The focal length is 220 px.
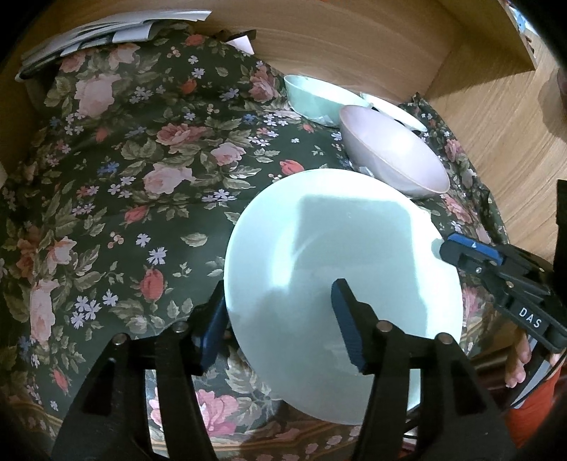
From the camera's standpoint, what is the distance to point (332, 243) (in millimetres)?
155

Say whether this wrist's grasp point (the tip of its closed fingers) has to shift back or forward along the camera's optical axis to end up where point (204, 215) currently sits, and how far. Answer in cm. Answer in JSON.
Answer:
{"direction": "forward", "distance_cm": 3.4}

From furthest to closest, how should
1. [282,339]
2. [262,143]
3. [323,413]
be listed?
[262,143] > [282,339] > [323,413]

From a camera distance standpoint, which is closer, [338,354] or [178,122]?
[338,354]

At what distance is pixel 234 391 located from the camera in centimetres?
10.0

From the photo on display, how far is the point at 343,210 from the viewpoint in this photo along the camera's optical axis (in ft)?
0.545

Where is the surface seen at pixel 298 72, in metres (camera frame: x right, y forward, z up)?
(0.029, 0.327, 0.286)

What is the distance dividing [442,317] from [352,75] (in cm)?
43.4

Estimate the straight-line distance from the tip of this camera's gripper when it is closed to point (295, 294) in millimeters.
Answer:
10

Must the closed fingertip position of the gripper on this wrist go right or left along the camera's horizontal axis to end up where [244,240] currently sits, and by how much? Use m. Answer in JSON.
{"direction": "left", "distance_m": 0.022}

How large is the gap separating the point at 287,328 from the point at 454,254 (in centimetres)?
13.8

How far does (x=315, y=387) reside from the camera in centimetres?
9.2

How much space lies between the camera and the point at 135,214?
149 millimetres

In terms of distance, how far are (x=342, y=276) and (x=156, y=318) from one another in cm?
12.8

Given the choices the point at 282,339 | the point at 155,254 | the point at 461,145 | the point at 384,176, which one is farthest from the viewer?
the point at 461,145

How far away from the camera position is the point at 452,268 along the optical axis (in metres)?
0.145

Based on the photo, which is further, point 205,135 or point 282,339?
point 205,135

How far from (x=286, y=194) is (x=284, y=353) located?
10.2 centimetres

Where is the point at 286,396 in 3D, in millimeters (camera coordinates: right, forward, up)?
(2, 82, -81)

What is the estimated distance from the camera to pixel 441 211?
0.240 meters

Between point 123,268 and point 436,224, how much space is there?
31.6 centimetres

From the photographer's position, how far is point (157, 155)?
189 mm

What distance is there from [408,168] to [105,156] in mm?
381

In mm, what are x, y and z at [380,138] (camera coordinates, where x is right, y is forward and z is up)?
(139, 270, 128)

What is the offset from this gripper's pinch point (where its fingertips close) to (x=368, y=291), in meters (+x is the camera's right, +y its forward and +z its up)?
(0.063, 0.015, -0.011)

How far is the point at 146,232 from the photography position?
143mm

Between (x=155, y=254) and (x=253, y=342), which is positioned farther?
(x=155, y=254)
